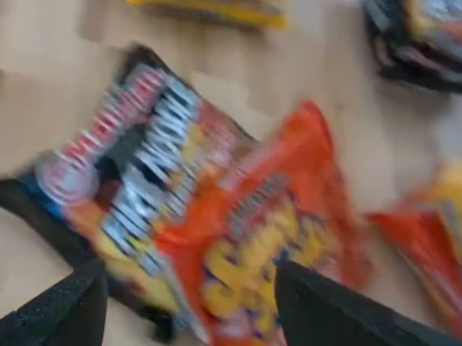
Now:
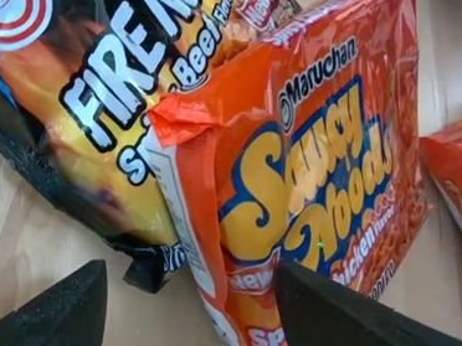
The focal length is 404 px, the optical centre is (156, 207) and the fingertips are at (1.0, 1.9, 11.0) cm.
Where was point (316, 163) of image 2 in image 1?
[261, 253]
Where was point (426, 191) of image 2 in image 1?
[381, 253]
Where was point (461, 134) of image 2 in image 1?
[408, 206]
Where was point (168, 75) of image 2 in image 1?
[164, 206]
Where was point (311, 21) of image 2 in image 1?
[248, 167]
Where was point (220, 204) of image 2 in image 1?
[196, 285]
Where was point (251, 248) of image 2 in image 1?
[225, 310]
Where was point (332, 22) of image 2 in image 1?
[262, 164]
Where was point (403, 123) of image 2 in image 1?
[334, 212]
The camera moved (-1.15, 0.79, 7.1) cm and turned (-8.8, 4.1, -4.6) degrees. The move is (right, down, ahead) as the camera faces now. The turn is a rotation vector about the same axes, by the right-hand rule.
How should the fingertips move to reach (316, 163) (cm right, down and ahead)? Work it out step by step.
Match in image 1: (261, 253)
Lens distortion: small
Corrected for the turn = (261, 253) rotated by (8.8, -4.1, 4.6) degrees = (229, 197)
Disparity in x = 229 - 316 = -87 px
Pixels from centre = 229 - 156 = 73 px
Depth = (focal length · move right - pixels from centre · move ahead) / disparity = (404 · (-1.15) - 73 · 7.1) / (-87) = (-464.6 - 518.3) / (-87) = -982.9 / (-87) = 11.3 cm
Right of the camera = (x - centre x) · depth / focal length = (316 - 156) · 11.3 / 404 = 4.5 cm
Down from the camera = (y - centre y) · depth / focal length = (163 - 207) · 11.3 / 404 = -1.2 cm
Offset = (right, down, depth) - fingertips = (4.5, -1.2, 11.3) - (1.0, 1.9, 11.0) = (3.5, -3.1, 0.3) cm
If I closed now, would that point be between the fingertips? no
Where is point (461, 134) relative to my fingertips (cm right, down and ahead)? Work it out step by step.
Match in image 1: (408, 206)
Lens distortion: small
Corrected for the turn = (408, 206) rotated by (8.8, -4.1, 4.6) degrees = (373, 163)
Disparity in x = 373 - 461 = -88 px
Pixels from centre = 373 - 156 = 217 px
Depth = (focal length · move right - pixels from centre · move ahead) / disparity = (404 · (-1.15) - 217 · 7.1) / (-88) = (-464.6 - 1540.7) / (-88) = -2005.3 / (-88) = 22.8 cm
Right of the camera ≈ 17.5 cm
Down from the camera ≈ -4.2 cm
Offset = (right, down, depth) - fingertips = (17.5, -4.2, 22.8) - (1.0, 1.9, 11.0) = (16.5, -6.1, 11.8) cm
If I closed now, would that point be between the fingertips? no
